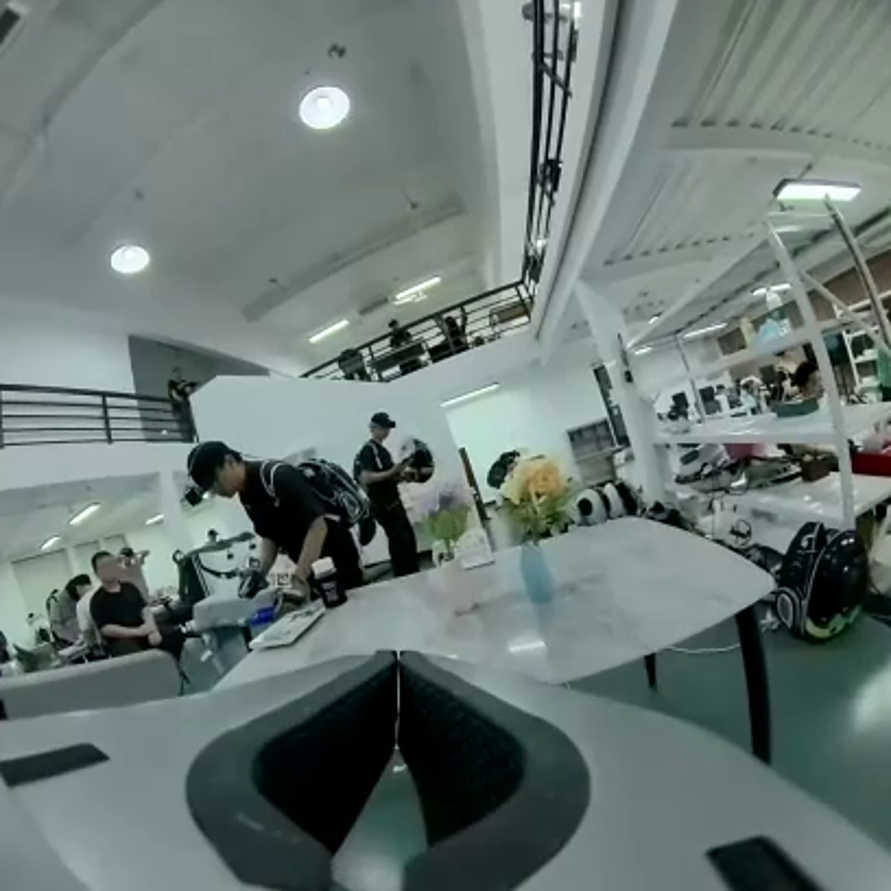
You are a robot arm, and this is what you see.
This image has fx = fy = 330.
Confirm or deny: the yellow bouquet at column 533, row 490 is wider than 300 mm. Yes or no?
no
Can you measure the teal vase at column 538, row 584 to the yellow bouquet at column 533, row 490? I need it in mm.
The distance separating the teal vase at column 538, row 584 and the yellow bouquet at column 533, row 490 is roughly 207 mm.
